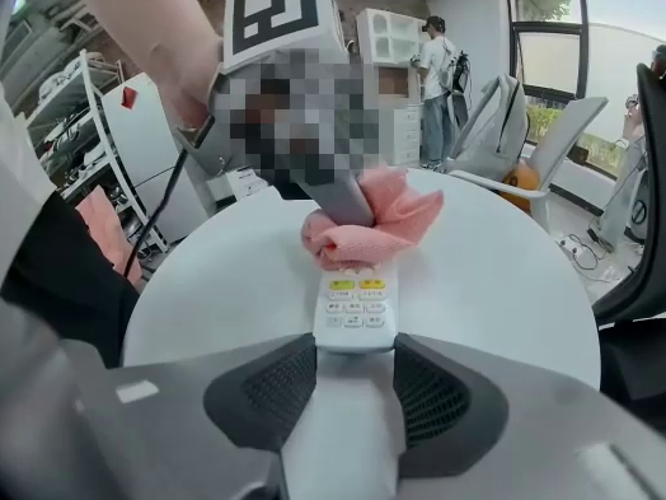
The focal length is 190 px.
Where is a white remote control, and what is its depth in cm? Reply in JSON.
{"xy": [357, 303], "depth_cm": 11.2}
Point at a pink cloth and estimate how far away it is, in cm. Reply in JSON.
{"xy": [403, 213], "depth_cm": 14.6}
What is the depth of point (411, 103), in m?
1.94
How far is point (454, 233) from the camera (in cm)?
18.9
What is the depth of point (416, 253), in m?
0.17
